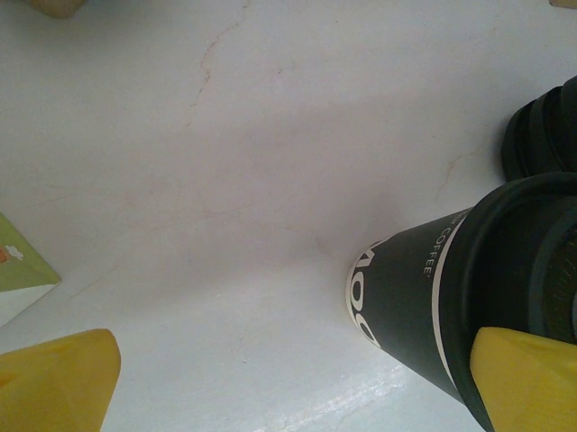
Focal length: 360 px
camera range to the spot at pixel (457, 66): 10 in
the spot at pixel (254, 302) distance from the spot at pixel (86, 54): 6 in
camera range to the spot at pixel (233, 256): 7 in
